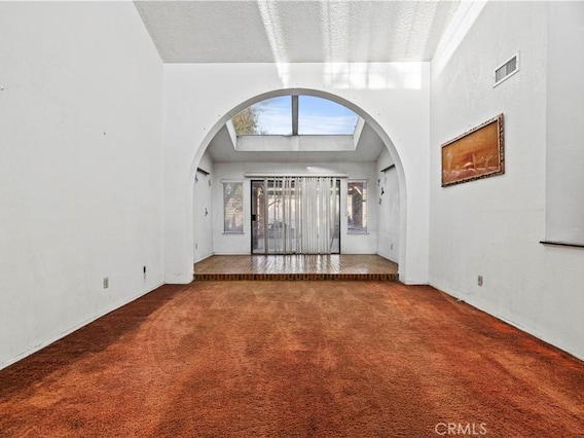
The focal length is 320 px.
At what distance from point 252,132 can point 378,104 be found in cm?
350

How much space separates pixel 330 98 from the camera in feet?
15.6

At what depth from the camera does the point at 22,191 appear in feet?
7.26

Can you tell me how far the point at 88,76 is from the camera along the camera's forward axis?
2.99 m

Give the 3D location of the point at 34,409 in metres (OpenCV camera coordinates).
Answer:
(-1.29, 0.96, 1.63)

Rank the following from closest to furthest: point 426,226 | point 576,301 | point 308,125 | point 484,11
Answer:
point 576,301 → point 484,11 → point 426,226 → point 308,125

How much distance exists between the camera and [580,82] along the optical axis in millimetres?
2404

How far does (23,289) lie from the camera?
222 centimetres

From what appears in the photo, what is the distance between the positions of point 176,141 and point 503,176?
411 centimetres

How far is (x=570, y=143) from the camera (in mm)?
2407

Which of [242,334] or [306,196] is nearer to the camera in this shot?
[242,334]

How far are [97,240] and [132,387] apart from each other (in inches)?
68.7

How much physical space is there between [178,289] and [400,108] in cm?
401

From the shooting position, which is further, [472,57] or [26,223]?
[472,57]

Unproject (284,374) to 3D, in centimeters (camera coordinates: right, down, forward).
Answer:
(-5, 95, 197)

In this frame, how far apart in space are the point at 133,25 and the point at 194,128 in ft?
4.53

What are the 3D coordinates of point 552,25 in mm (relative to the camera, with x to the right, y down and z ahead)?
(1999, -1486, 2430)

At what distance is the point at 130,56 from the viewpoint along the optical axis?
12.3ft

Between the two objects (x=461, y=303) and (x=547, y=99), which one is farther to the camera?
(x=461, y=303)

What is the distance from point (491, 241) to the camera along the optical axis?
3109 mm

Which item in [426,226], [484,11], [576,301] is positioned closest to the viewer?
[576,301]

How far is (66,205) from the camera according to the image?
2668 millimetres

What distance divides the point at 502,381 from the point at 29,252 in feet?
10.4
